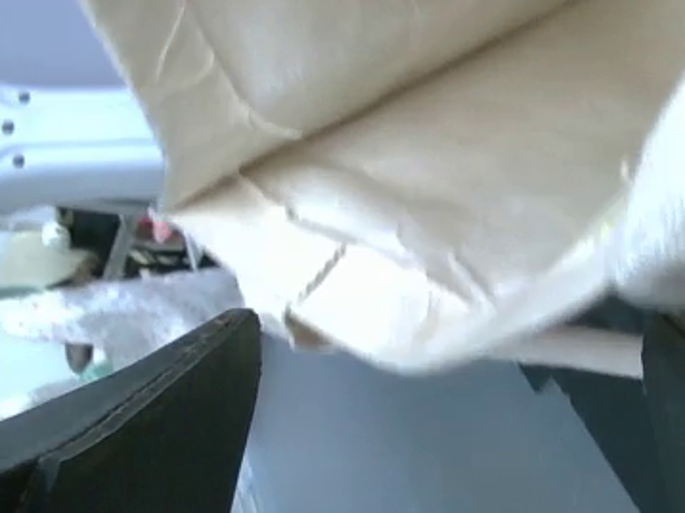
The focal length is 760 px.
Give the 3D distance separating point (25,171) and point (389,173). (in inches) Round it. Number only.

9

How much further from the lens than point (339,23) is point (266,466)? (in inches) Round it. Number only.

21

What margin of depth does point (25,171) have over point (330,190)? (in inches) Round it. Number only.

6

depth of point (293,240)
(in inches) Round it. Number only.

9

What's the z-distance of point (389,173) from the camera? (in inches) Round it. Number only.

10

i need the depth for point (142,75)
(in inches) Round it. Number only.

9

